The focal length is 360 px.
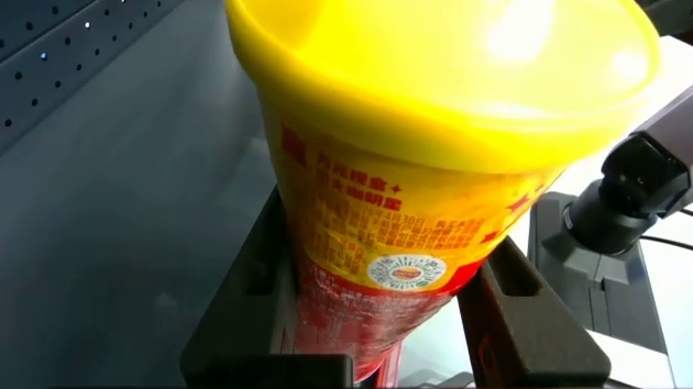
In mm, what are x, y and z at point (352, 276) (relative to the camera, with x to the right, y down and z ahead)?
(1, 17, 74)

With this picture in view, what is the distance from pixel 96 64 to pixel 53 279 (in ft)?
0.681

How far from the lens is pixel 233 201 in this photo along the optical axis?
0.870ft

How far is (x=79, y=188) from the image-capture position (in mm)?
250

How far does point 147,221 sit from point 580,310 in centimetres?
47.0

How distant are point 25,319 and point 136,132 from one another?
15.1 centimetres

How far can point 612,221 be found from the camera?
436 millimetres

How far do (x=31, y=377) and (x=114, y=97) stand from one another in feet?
0.731

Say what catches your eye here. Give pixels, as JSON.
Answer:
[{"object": "can", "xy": [433, 163]}]

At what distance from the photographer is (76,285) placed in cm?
21.2

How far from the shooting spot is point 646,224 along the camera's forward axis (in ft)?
1.392

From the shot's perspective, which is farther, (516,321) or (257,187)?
(257,187)

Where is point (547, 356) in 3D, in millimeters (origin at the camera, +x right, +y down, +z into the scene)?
(36, 29, 64)

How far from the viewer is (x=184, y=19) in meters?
0.401

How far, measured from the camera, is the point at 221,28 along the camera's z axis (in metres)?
0.401

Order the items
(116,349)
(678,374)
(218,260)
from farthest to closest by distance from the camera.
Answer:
1. (678,374)
2. (218,260)
3. (116,349)

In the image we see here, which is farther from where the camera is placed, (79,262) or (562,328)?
(79,262)

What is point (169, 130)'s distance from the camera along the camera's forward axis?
0.971 feet
